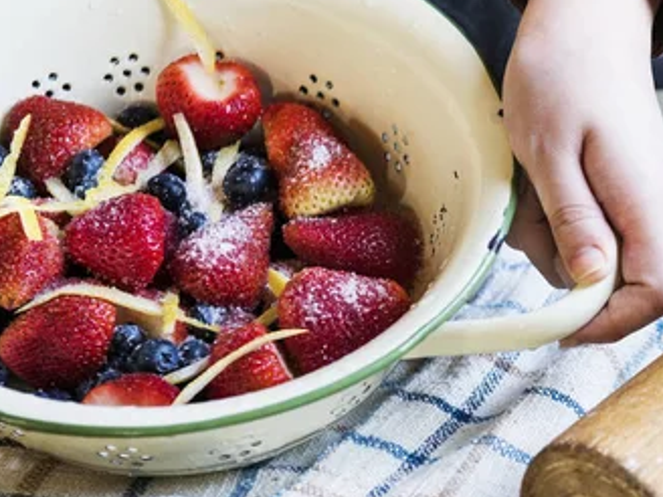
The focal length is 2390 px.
From end to end, how long is the strawberry @ (360, 243), in centimeters? Round it. Leave out the unit.
5
What's the depth of the strawberry @ (360, 243) in this frame, in centimeters? Round it. Leave out the unit.
86
